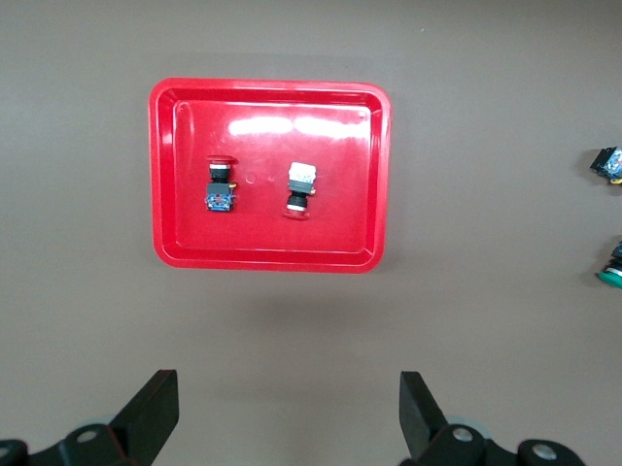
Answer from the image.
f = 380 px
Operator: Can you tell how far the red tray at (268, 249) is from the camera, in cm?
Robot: ~57.0 cm.
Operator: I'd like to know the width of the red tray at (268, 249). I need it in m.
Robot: ~0.333 m.
